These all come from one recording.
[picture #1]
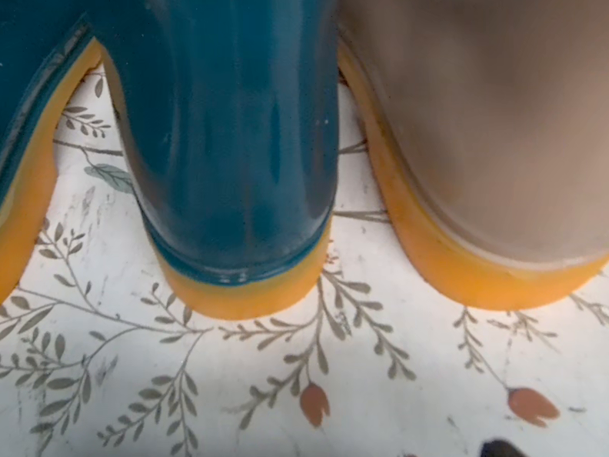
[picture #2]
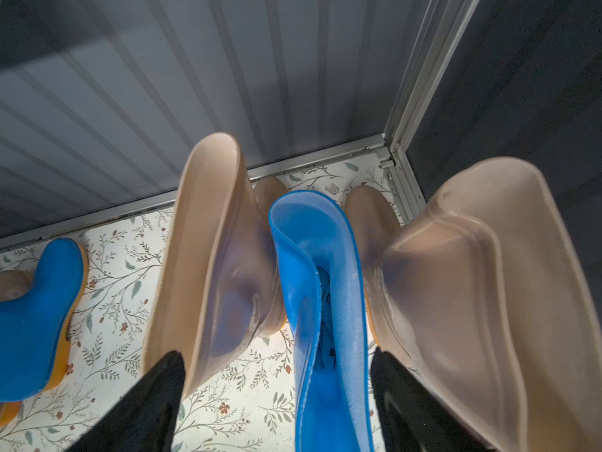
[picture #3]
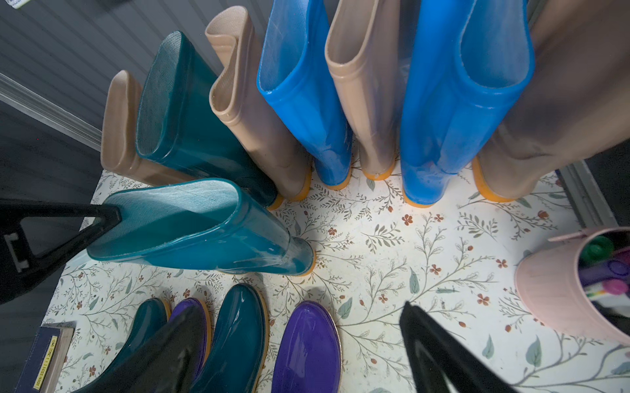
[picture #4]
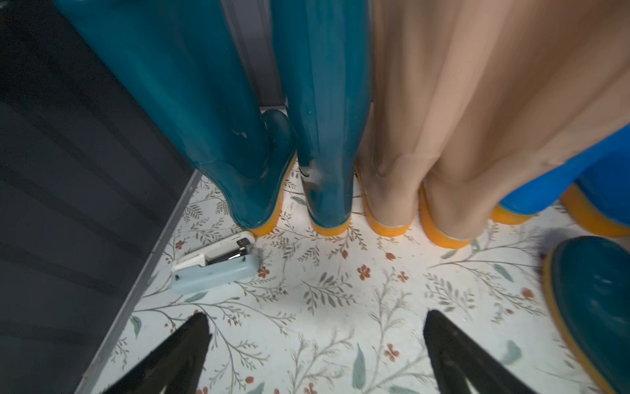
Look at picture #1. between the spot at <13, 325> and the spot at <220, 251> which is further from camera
the spot at <13, 325>
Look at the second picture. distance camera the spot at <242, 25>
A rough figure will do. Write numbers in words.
two hundred seventy-five millimetres
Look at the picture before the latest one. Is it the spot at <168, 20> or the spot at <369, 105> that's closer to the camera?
the spot at <369, 105>
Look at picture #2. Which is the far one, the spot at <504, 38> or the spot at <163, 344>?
the spot at <504, 38>
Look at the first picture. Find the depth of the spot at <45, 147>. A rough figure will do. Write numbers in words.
one hundred seventy-eight millimetres
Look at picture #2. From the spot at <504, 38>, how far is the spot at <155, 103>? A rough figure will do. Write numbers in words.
four hundred six millimetres
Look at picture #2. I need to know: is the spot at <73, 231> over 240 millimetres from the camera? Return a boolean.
true
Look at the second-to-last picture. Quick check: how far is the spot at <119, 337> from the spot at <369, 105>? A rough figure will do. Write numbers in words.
six hundred forty-five millimetres
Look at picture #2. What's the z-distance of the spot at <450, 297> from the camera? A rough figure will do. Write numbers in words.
one hundred eighty-one millimetres
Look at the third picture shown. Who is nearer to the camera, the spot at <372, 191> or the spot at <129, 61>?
the spot at <372, 191>
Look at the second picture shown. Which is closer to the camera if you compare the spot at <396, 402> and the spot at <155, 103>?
the spot at <396, 402>
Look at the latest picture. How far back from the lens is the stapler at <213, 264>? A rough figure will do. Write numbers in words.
two hundred sixty-six millimetres
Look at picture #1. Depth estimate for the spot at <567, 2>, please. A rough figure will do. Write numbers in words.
ninety-two millimetres
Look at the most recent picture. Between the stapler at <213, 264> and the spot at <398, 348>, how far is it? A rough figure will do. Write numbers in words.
two hundred twenty-two millimetres
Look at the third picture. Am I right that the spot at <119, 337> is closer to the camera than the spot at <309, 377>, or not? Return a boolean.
false
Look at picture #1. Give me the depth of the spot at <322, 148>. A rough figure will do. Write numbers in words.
one hundred eighteen millimetres
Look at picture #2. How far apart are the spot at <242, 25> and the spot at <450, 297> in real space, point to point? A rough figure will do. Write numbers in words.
three hundred eighteen millimetres
